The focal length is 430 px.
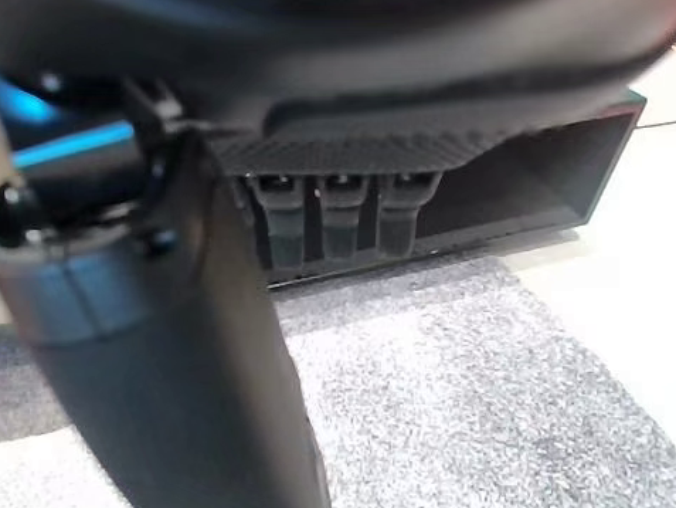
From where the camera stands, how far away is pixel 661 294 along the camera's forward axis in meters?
0.60

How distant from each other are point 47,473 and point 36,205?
0.51 metres

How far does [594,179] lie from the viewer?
2.107 ft

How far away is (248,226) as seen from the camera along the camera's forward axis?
0.239ft

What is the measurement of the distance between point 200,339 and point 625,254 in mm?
741

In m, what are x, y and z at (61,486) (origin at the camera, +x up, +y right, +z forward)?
(-0.243, -0.290, 0.407)

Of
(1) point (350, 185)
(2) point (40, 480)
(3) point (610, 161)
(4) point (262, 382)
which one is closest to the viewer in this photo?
(4) point (262, 382)

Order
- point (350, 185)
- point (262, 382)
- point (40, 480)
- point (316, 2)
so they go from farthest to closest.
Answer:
point (40, 480) → point (350, 185) → point (262, 382) → point (316, 2)

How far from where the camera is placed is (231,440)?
0.07 meters

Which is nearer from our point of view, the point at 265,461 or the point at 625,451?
the point at 265,461

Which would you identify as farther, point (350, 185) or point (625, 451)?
point (625, 451)

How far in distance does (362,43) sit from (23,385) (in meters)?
0.64

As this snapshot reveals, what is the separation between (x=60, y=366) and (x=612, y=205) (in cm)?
85.3

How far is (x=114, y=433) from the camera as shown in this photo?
63 mm

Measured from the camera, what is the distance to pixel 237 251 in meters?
0.07

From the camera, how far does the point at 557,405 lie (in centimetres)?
47.8

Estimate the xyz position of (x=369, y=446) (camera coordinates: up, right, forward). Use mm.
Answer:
(-203, 33, 442)

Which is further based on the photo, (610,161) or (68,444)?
(610,161)

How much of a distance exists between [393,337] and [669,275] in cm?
39.5

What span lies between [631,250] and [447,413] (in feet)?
1.33

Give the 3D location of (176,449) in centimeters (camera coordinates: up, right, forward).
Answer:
(-3.2, -2.6, 6.5)

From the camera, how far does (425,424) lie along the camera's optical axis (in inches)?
18.10

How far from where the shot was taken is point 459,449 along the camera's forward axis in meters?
0.44
